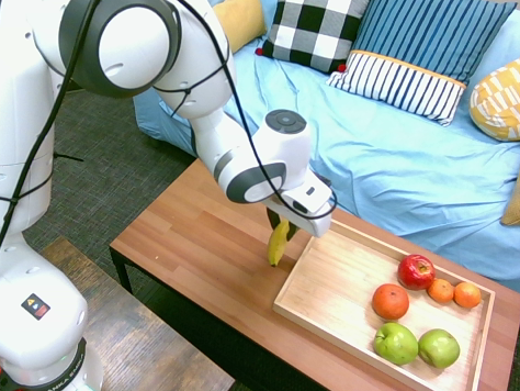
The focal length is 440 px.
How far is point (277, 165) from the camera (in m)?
0.732
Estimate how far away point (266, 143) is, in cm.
73.0
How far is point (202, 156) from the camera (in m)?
0.792
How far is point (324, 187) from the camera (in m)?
0.829
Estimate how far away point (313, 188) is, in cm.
82.4
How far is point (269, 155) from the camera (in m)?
0.728
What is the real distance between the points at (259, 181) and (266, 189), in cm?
2.3
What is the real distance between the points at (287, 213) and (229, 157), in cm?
22.4
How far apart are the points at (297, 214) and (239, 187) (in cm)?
20.3
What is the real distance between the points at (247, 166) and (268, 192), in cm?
6.0
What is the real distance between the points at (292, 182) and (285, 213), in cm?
12.0
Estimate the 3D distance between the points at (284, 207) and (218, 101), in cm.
40.7
